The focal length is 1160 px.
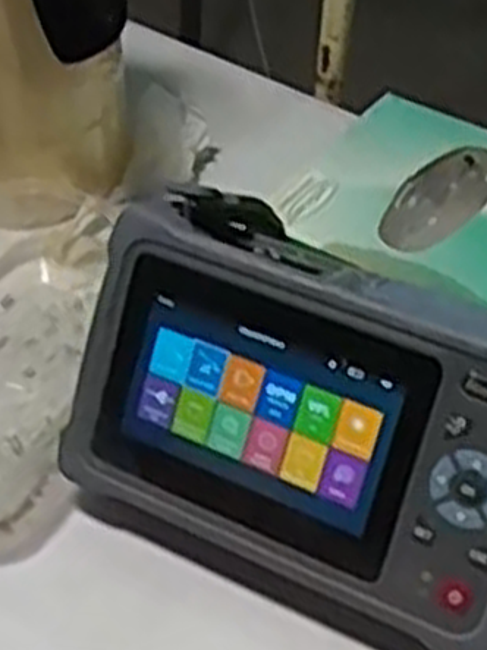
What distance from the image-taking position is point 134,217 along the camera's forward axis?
404 millimetres

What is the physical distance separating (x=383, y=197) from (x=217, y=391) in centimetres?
12.5

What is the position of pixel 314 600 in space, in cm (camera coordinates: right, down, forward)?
(2.4, 9.3, 40.2)

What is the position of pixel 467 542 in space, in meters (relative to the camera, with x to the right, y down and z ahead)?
(0.070, 0.068, 0.374)

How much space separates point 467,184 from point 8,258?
221mm

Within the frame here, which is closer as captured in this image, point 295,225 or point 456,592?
point 456,592

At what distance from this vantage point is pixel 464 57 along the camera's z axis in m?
2.26

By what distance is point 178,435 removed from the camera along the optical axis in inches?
16.13

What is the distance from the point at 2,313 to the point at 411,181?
0.19 metres

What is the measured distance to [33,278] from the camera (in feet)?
1.78

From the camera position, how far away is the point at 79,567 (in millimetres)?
433

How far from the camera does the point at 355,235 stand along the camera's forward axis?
1.501ft

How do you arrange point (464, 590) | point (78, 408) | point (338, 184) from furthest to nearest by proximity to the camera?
point (338, 184), point (78, 408), point (464, 590)

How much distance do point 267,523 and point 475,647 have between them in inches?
3.06

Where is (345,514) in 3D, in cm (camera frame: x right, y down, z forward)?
(3.4, 6.2, 39.0)

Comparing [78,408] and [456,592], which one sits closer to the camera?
[456,592]

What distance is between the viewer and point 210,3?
1831 millimetres

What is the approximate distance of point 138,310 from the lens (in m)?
0.41

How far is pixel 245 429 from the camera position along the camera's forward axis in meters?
0.40

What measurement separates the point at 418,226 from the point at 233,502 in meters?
0.14

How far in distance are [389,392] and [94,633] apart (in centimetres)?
13.9

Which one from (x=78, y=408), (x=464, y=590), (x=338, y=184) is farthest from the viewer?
(x=338, y=184)

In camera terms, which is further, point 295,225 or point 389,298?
point 295,225
